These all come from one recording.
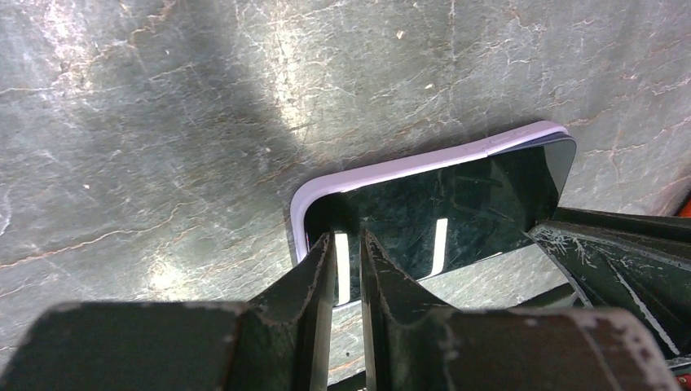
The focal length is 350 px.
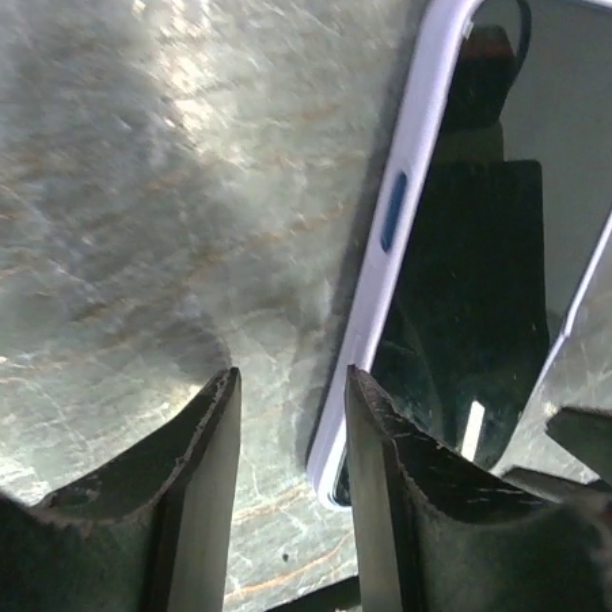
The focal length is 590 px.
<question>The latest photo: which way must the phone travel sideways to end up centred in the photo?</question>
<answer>left</answer>
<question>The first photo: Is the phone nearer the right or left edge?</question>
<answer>right</answer>
